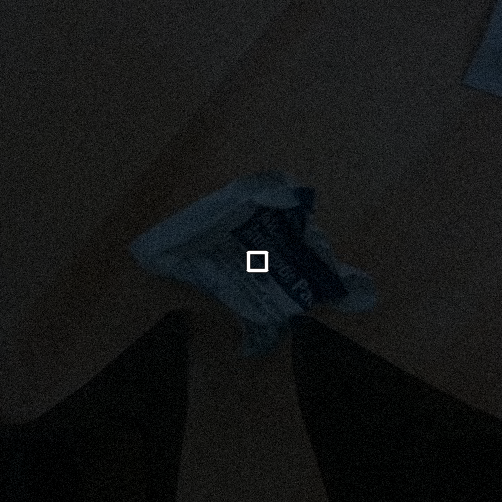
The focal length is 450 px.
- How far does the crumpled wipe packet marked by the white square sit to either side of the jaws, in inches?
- right by 0.1 inches
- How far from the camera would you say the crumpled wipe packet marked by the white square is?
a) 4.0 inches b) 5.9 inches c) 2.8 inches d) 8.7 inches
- a)
